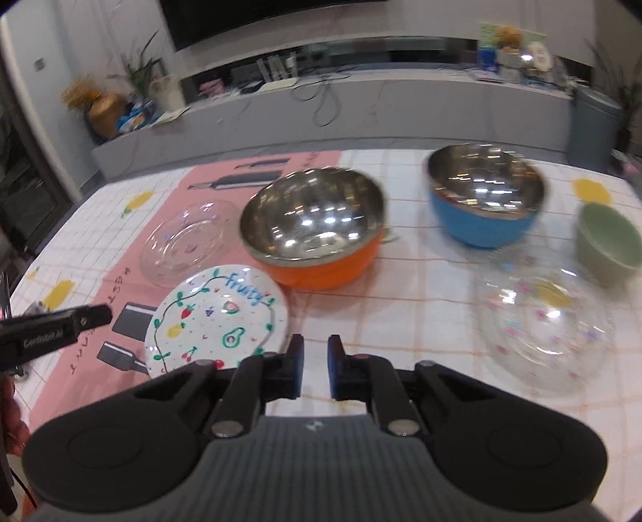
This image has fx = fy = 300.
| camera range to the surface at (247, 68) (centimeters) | 141.4 |
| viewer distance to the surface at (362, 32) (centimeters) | 116.4 |
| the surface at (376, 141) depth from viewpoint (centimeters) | 133.9 |
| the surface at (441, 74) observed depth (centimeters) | 112.6 |
